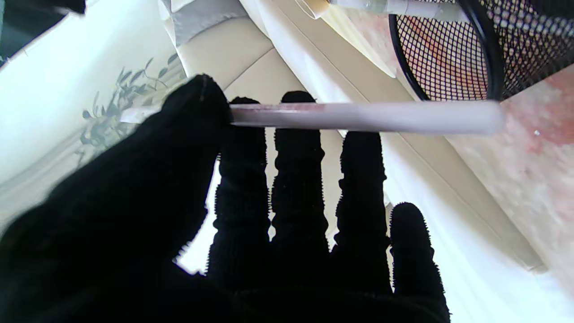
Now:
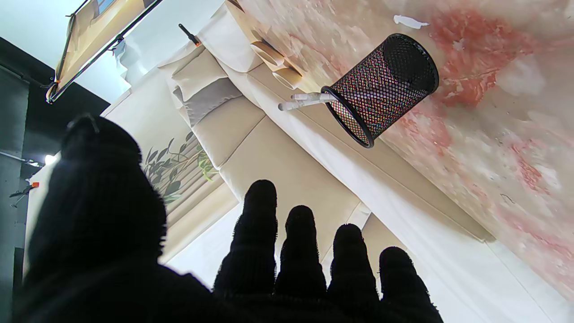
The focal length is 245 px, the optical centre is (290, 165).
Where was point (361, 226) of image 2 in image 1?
hidden
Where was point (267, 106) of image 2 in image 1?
[276, 35]
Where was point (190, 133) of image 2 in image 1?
[174, 54]
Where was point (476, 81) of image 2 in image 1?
out of view
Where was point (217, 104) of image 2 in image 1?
[213, 22]
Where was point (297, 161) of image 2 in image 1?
hidden
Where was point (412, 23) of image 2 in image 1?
out of view
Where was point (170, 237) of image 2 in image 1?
hidden
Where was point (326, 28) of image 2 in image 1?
out of view
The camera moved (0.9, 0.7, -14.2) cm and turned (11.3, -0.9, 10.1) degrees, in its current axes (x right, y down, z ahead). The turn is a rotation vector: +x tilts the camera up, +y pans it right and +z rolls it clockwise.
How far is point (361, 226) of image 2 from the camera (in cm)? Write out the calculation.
In image 1: hidden, so can't triangulate
Estimated depth ≈ 50.4 cm
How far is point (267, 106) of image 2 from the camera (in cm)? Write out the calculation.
In image 1: (276, 35)
Lens distortion: small
Corrected for the turn = (276, 35) rotated by (-11.3, 0.9, -10.1) degrees = (264, 95)
Disparity in y = 95 - 106 = -11 px
Pixels from centre = 95 - 165 = -70 px
Depth = (focal length * move down - pixels from centre * move ahead) / disparity = (245 * 0.7 - (-70) * (-14.2)) / (-11) = (171.5 - 994) / (-11) = -822.5 / (-11) = 74.8 cm
